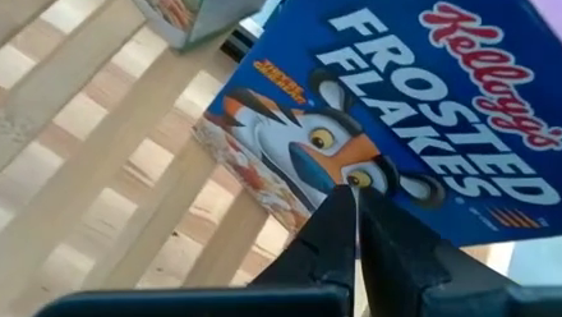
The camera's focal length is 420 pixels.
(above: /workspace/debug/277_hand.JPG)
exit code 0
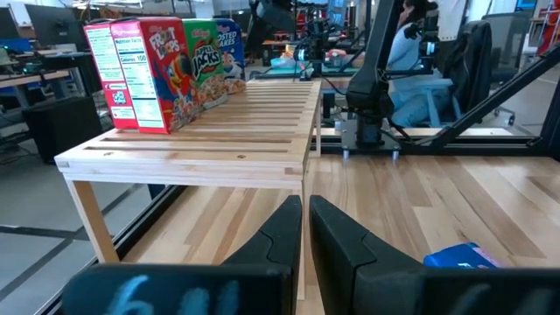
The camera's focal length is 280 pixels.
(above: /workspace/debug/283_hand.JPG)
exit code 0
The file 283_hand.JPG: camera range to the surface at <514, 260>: 34 cm
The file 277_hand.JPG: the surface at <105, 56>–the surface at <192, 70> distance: 3 cm
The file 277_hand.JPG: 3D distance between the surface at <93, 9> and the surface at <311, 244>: 13 cm
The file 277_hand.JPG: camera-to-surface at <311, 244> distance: 7 cm
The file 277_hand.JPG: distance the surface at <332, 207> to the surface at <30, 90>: 11 cm
